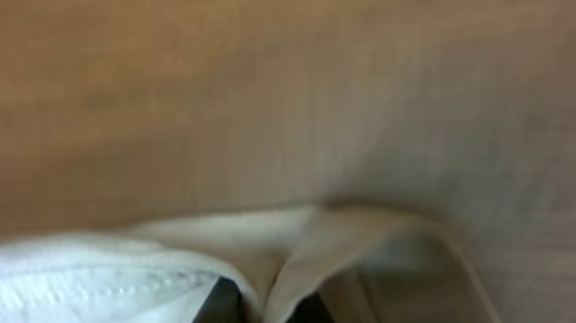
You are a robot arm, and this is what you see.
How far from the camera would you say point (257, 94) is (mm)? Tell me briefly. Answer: The range from the camera to point (257, 94) is 150 millimetres.
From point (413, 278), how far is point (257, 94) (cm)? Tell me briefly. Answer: The distance separating point (413, 278) and point (257, 94) is roughly 7.3 centimetres.
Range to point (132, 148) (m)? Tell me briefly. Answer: The estimated depth of point (132, 148) from the camera is 0.156 metres.
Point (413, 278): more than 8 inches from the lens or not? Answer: No
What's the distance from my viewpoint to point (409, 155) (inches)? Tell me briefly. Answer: From the viewpoint of this photo, point (409, 155) is 5.4 inches away.
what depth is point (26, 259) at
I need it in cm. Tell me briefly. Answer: The camera sees point (26, 259) at a depth of 15.2 centimetres.
